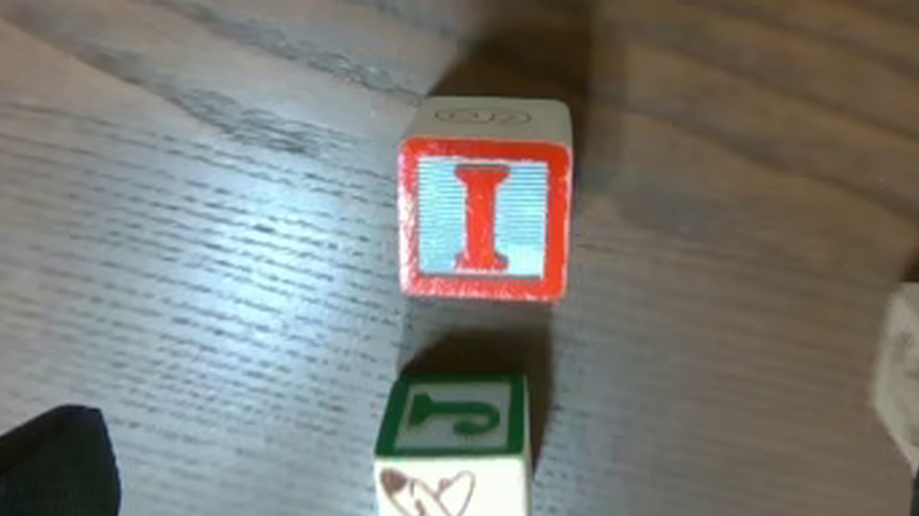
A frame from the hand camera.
fingertips to the cube at pixel (455, 428) under 20 cm? True or false?
True
